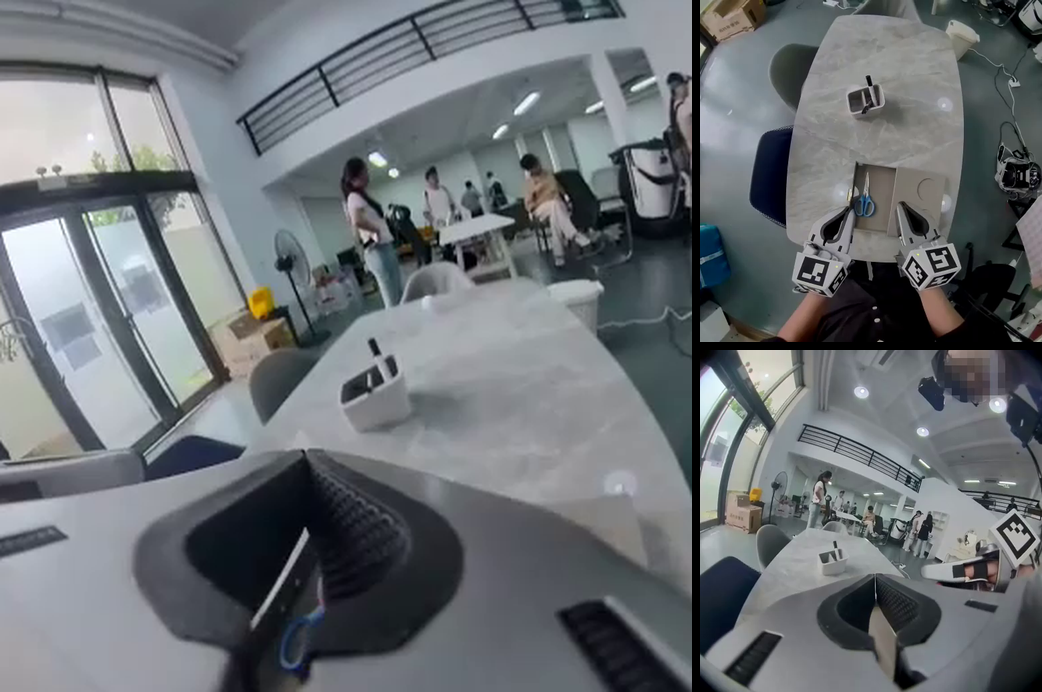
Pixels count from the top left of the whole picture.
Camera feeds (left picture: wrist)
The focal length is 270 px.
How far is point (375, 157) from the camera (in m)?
4.369
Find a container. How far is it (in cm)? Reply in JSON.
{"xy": [377, 391], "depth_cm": 41.8}
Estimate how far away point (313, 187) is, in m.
5.660
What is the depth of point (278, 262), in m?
3.119
